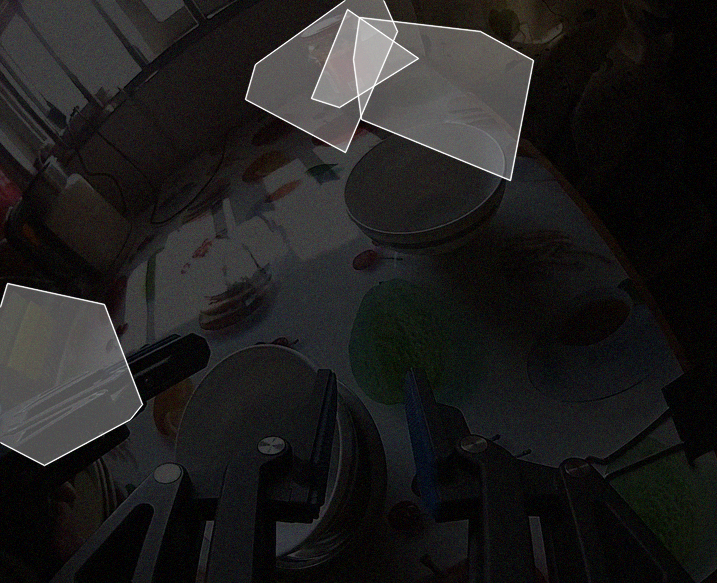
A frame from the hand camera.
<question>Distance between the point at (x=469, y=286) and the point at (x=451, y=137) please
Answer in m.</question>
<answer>0.111 m.</answer>
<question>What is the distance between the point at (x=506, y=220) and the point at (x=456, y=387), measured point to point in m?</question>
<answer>0.129 m.</answer>
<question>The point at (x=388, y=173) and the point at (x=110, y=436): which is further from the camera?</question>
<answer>The point at (x=388, y=173).</answer>
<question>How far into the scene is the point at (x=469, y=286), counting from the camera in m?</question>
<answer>0.224 m.</answer>
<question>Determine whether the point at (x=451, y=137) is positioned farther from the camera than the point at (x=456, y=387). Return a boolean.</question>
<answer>True</answer>
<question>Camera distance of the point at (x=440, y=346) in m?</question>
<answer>0.211 m.</answer>
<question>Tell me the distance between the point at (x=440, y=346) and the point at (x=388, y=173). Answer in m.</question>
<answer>0.133 m.</answer>
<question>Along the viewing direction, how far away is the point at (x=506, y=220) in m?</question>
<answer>0.236 m.</answer>
